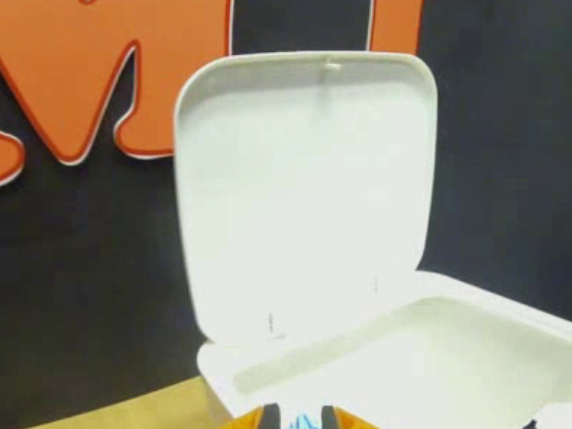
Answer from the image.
As far as I can tell, the spot at pixel x=107, y=171 is 17.7 inches from the camera.
As far as I can tell, the spot at pixel x=107, y=163 is 17.5 inches from the camera.
As far as I can tell, the spot at pixel x=39, y=78 is 14.6 inches from the camera.
